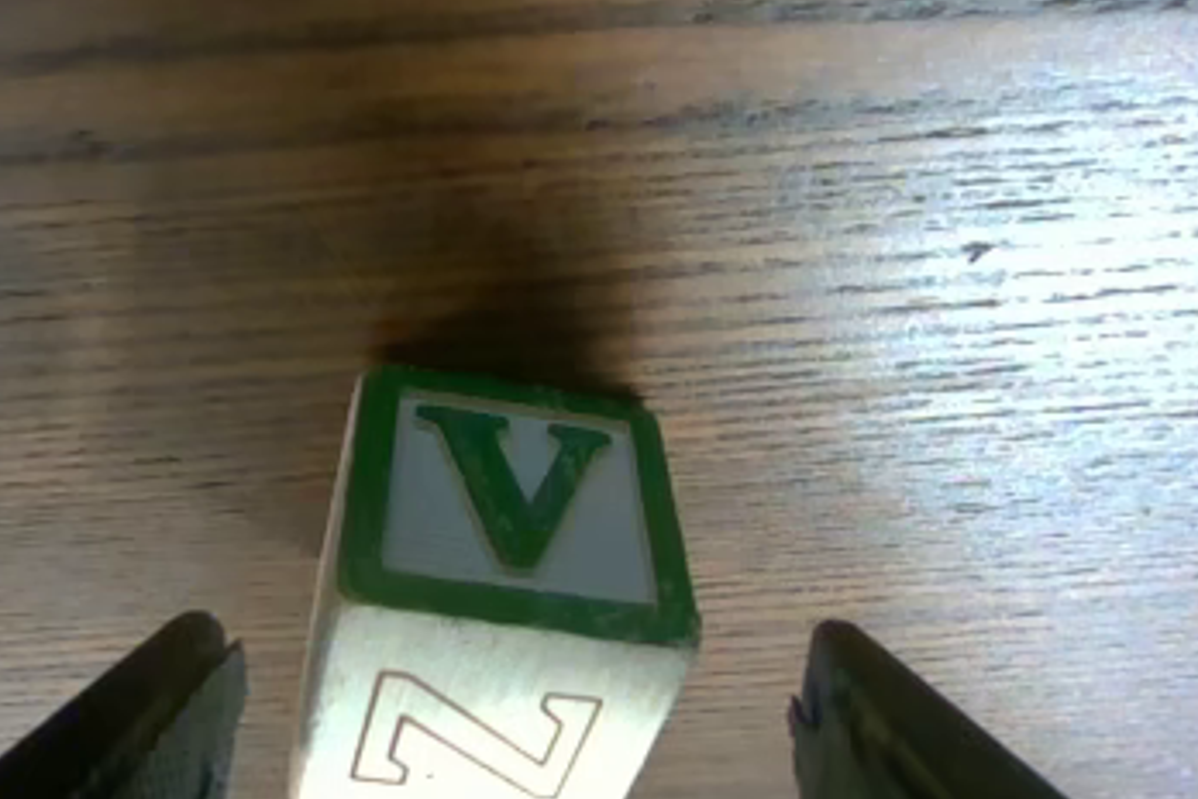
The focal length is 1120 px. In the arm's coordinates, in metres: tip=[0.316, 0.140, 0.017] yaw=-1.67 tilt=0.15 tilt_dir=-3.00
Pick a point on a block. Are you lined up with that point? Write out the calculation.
Block: at (500, 649)
Where the gripper would land: (507, 675)
Error right in the picture ≈ 0.000 m
Error up in the picture ≈ 0.007 m
Picture right, in the arm's axes = (cos(yaw), sin(yaw)) = (cos(-1.67), sin(-1.67)) = (-0.099, -0.995)
Picture up, in the arm's axes = (-sin(yaw), cos(yaw)) = (0.995, -0.099)
Move = error right · picture right + error up · picture up = 0.000 · (-0.099, -0.995) + 0.007 · (0.995, -0.099) = (0.007, -0.001) m
Goal = tip + move = (0.316, 0.140) + (0.007, -0.001) = (0.323, 0.139) m
Length of the move = √(0.007² + (-0.001)²) = 0.007 m
Lined up (within 0.02 m)? 0.007 < 0.02, so yes
